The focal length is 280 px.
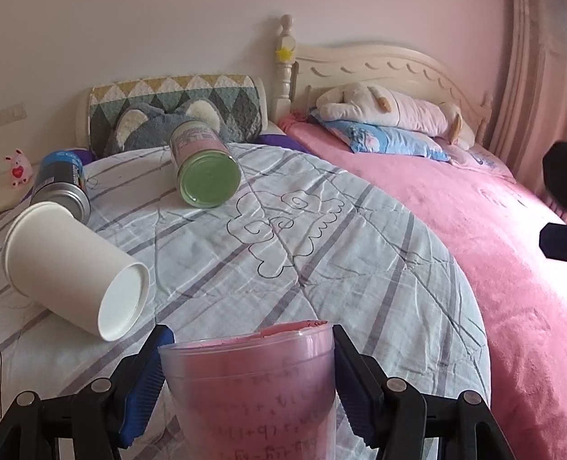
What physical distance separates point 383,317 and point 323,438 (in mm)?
125

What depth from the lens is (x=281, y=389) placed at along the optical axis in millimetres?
73

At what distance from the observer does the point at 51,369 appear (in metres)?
0.108

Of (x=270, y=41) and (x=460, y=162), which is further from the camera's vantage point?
(x=460, y=162)

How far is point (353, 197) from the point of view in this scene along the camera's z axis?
0.338m

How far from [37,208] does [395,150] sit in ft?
3.882

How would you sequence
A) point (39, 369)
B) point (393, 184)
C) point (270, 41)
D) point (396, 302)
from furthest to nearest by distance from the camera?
point (270, 41)
point (393, 184)
point (396, 302)
point (39, 369)

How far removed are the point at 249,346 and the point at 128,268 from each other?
100mm

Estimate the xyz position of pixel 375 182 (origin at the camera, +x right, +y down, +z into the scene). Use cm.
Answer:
(27.1, -14.1, 78.1)

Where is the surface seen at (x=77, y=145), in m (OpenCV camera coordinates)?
(-0.745, -0.340, 0.800)

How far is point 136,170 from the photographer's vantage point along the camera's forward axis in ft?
1.105

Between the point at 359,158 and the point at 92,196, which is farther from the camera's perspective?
the point at 359,158

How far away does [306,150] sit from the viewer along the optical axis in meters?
0.907

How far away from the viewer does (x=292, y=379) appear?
0.246 ft

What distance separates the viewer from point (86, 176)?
0.316 metres

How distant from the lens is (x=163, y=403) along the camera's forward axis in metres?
0.116

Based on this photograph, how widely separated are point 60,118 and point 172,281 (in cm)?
122.4

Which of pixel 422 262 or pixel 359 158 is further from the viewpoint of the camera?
pixel 359 158

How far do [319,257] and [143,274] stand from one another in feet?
0.460

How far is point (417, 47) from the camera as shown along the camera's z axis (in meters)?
1.203

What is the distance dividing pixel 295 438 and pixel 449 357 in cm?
14.9

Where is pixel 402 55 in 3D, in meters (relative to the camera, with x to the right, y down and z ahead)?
(0.669, -0.949, 1.201)

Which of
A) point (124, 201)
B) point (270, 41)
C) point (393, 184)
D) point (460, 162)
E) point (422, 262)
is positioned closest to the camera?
point (422, 262)
